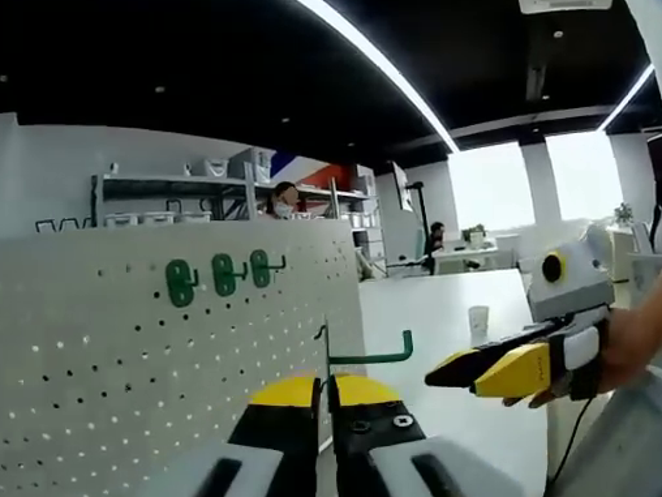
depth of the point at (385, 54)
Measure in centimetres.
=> About 196.2 cm
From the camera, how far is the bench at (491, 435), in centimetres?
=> About 31.1 cm
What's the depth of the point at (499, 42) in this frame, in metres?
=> About 2.008 m
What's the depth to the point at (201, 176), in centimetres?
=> About 236.9 cm
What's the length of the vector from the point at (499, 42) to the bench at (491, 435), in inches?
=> About 139.0 in
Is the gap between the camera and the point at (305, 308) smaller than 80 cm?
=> Yes
